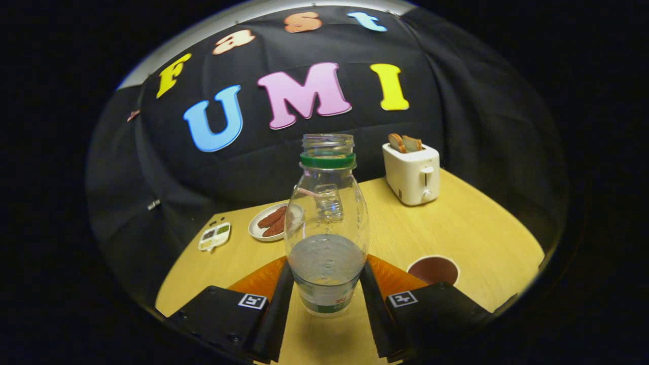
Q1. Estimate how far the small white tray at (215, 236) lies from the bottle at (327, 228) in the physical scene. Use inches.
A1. 24.8 in.

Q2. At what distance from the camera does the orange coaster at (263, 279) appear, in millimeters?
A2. 95 mm.

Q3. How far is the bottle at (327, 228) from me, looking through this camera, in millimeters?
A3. 95 mm.

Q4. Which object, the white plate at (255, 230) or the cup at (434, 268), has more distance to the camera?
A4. The white plate.

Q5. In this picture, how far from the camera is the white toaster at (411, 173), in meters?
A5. 0.395 m.

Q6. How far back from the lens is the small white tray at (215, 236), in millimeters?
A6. 511 mm.

